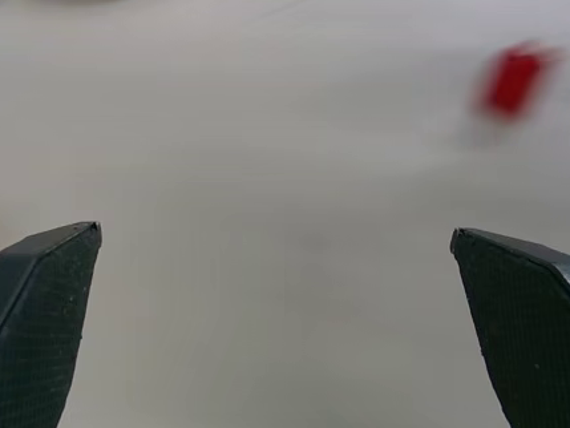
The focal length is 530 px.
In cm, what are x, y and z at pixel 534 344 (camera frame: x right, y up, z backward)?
(3.6, -1.9, -7.8)

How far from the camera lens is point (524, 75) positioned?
30.1 cm

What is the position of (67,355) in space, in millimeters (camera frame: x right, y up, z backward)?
(-34, -22, -78)

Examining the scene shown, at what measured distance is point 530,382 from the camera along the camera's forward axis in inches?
3.08

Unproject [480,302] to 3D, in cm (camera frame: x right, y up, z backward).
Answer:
(3.4, -1.5, -9.4)

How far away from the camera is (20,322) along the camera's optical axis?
6.3 centimetres

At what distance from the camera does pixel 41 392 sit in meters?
0.069

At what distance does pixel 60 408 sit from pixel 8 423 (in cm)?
1.6

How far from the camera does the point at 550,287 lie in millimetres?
75

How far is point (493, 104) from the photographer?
30.9 cm

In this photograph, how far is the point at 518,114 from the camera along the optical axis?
0.992 ft

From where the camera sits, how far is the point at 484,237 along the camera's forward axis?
3.76 inches

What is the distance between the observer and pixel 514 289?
0.084 m
